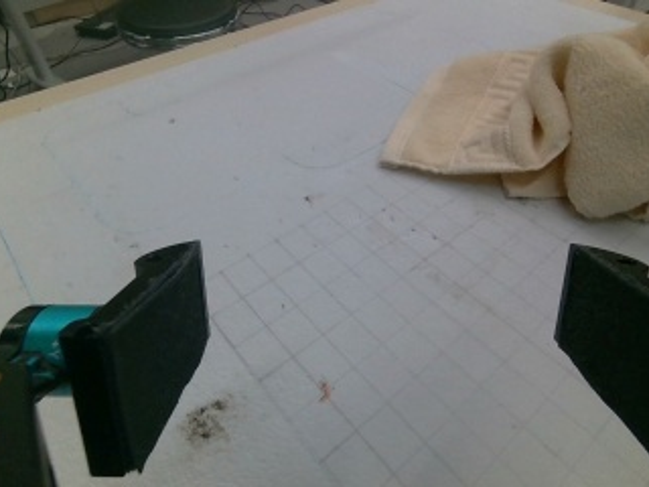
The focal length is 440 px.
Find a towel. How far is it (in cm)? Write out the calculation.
Location: (609, 118)
Opposite edges: (564, 40), (608, 215)
Size in the image = √((608 − 564)² + (215 − 40)²) = 180 px
Physical size ≈ 11.9 cm
Distance from the camera = focal length × physical size / size in the image = 440 × 11.9 / 180 = 29.1 cm
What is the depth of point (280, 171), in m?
0.321
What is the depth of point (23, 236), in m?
0.274
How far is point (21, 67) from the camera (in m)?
1.708
